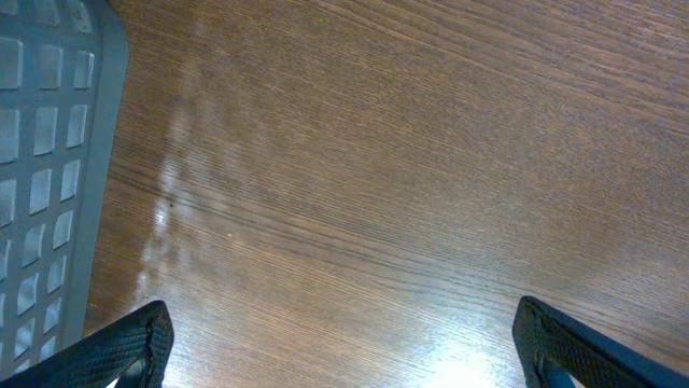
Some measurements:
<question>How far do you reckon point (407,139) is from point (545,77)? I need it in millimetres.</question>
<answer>About 95 millimetres.</answer>
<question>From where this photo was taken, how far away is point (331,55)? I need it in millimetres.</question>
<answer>The camera is 233 millimetres from point (331,55).</answer>
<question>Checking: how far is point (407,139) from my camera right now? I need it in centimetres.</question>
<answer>24.1 centimetres, roughly.</answer>
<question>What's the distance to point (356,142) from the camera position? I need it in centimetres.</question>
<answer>Approximately 24.6 centimetres.</answer>
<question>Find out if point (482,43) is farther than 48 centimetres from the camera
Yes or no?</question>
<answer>No</answer>
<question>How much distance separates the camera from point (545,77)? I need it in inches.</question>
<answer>Point (545,77) sits about 8.7 inches away.</answer>
